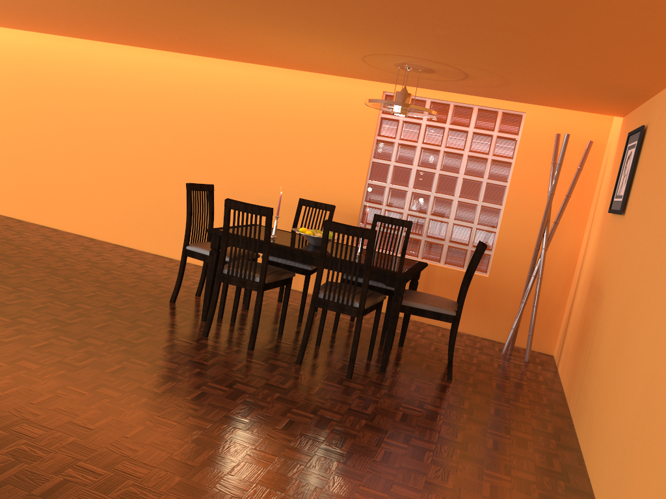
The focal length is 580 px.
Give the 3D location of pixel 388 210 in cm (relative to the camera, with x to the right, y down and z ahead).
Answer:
(44, -31, 459)

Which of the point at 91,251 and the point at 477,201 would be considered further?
the point at 91,251

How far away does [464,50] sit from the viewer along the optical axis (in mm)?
2676

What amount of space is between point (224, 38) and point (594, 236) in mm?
2648

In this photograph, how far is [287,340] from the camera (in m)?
3.49

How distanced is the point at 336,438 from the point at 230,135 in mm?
3219

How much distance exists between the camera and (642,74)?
251 centimetres

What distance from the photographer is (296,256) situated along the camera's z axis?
10.9ft

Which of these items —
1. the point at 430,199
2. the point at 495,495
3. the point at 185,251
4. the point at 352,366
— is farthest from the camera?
the point at 430,199

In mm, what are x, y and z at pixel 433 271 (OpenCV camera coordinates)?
(785, 170, 4507)

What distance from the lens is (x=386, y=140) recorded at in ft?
14.9

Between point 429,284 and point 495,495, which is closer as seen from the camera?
point 495,495

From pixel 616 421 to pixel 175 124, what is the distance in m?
4.15

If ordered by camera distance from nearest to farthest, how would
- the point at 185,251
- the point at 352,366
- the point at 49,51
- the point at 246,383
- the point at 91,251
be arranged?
the point at 246,383 → the point at 352,366 → the point at 185,251 → the point at 91,251 → the point at 49,51

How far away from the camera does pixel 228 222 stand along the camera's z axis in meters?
3.18

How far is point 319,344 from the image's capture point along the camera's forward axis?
350 centimetres

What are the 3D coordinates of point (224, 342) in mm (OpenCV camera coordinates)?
(-613, 522, 3248)

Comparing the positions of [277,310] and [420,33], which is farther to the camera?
[277,310]

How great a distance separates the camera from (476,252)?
3476 mm

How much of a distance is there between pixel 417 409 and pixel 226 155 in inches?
117

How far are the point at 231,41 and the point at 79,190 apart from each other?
2610mm

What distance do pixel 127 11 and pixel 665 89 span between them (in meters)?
2.83

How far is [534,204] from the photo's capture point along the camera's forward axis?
4251mm
